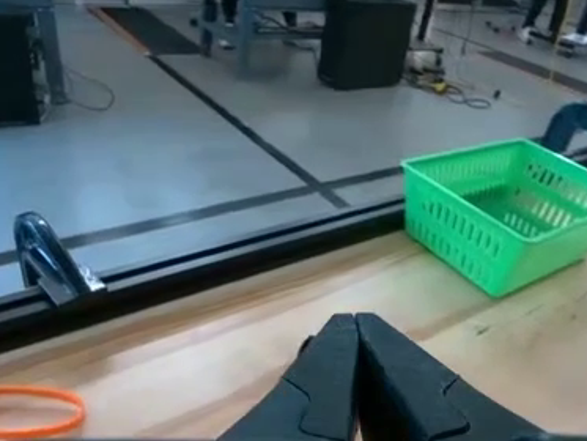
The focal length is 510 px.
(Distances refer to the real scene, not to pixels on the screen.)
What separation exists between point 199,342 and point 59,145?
2.352 metres

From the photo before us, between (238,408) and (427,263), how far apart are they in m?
0.180

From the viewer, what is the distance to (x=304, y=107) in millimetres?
3198

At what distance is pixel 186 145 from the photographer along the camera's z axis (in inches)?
99.04

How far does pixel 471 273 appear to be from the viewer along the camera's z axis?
338mm

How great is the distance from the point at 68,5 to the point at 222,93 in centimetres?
234.8

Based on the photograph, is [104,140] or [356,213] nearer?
[356,213]

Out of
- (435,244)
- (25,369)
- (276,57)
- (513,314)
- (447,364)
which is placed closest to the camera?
(25,369)

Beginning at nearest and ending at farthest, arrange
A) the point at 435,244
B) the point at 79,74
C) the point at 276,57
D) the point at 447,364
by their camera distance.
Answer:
the point at 447,364 < the point at 435,244 < the point at 79,74 < the point at 276,57

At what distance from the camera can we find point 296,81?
11.900ft

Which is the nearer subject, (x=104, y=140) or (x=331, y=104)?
(x=104, y=140)

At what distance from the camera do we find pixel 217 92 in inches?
127.82

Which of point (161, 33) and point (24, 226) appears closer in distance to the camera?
point (24, 226)

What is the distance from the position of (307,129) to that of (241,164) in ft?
2.055

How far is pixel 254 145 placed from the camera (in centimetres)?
261.4

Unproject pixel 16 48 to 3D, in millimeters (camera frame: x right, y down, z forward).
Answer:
(-1279, -794, 2437)

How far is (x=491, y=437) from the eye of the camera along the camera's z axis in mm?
56

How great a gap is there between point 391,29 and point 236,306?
3569mm

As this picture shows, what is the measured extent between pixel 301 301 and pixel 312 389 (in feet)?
0.778

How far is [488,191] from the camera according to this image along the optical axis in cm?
43.2

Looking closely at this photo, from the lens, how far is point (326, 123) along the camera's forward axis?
3.010m

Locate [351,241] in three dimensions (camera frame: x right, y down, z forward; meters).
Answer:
(0.042, 0.016, 0.367)

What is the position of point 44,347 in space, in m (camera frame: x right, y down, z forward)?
(-0.123, 0.063, 0.253)
